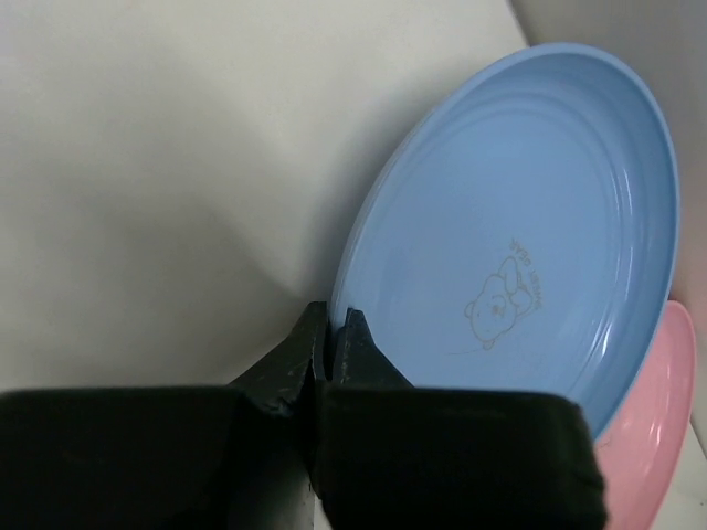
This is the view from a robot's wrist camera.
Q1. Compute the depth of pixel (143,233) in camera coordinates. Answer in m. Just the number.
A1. 0.111

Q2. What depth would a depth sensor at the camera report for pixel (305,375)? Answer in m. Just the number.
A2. 0.086

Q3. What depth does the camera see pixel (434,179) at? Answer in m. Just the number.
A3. 0.154

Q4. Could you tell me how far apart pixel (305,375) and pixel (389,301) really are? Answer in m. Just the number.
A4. 0.073

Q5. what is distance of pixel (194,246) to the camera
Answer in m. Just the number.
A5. 0.120

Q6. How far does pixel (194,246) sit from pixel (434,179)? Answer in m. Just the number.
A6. 0.084

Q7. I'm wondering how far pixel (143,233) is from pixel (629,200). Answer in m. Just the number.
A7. 0.217

